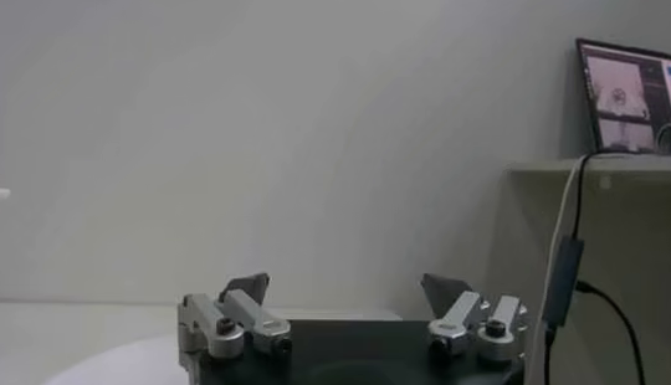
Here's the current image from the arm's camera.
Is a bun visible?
No.

